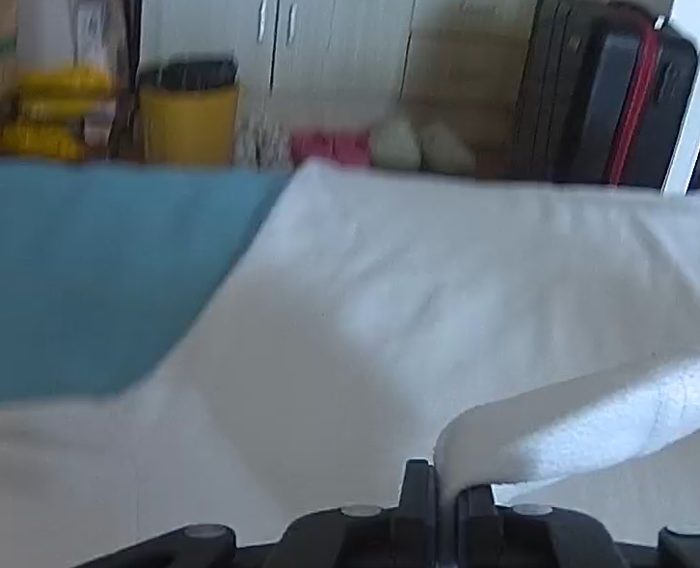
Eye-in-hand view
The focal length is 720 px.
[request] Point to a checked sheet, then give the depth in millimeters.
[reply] not in frame
